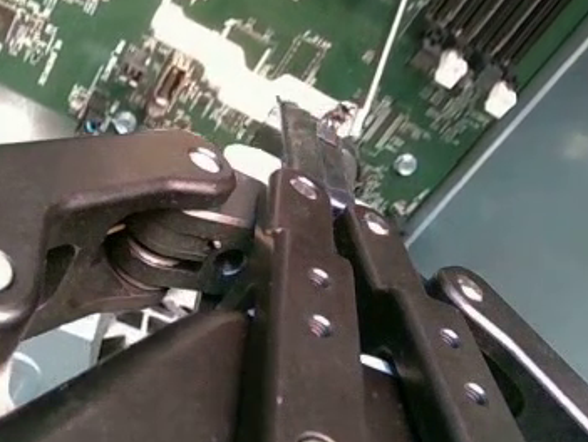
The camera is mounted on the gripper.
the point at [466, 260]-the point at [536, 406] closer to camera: point at [536, 406]
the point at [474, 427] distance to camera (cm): 8
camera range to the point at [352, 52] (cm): 22
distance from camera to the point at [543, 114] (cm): 22
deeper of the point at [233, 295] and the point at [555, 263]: point at [555, 263]
